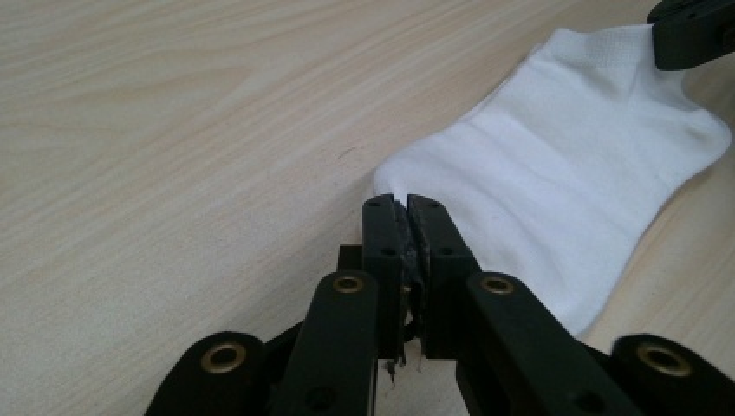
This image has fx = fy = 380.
Prompt: Estimate the camera's range to point (129,200). Give it in millimetres.
Response: 128 mm.

Prompt: depth of point (581,23)
Give it in millimetres.
Response: 222 mm.

Prompt: Does the gap between the lens and point (226,269) exceed 200 mm?
Response: No.

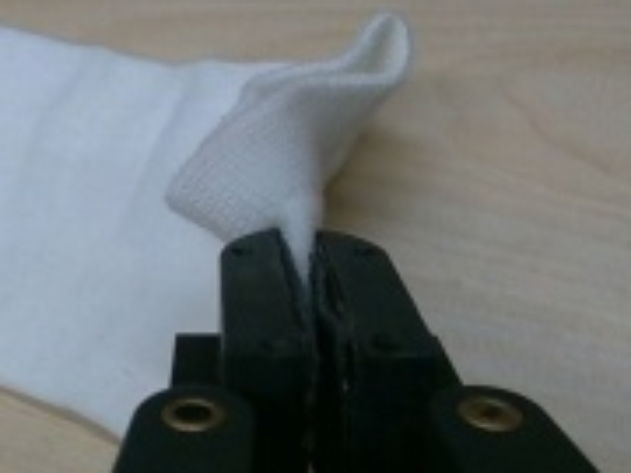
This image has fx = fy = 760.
Prompt: Estimate the camera's range to point (292,236). Give it in millimetres.
Response: 97 mm.

Prompt: depth of point (299,162)
Give it in millimetres.
Response: 98 mm.

Prompt: Does the gap between the lens and point (622,432) exceed 180 mm?
Response: No.

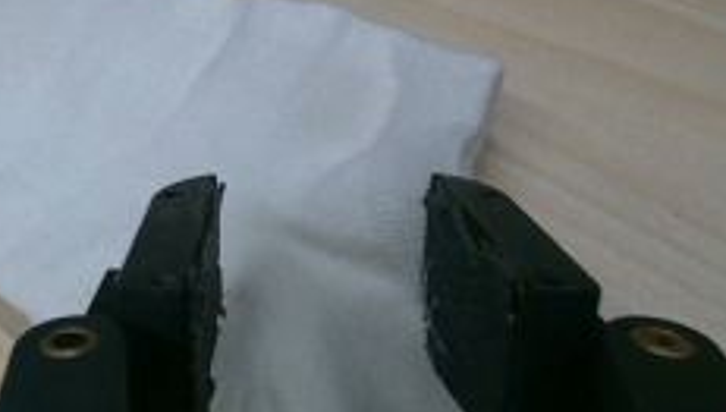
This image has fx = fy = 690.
Prompt: Estimate the camera's range to point (476,77). Give it in millimetres.
Response: 119 mm.

Prompt: depth of point (686,250)
Give it in millimetres.
Response: 123 mm.

Prompt: Does the gap between the lens and point (117,369) exceed 140 mm?
Response: No.

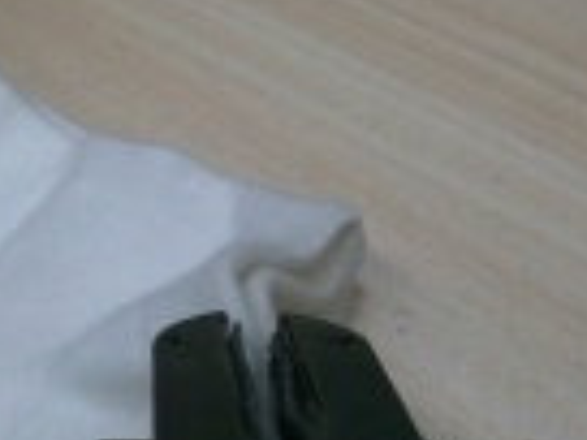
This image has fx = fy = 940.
Prompt: Estimate the camera's range to point (407,334). Give it in millimetres.
Response: 150 mm.

Prompt: depth of point (403,174)
Give it in millimetres.
Response: 167 mm.

Prompt: Does the gap between the lens and point (295,248) exceed 280 mm?
Response: No.

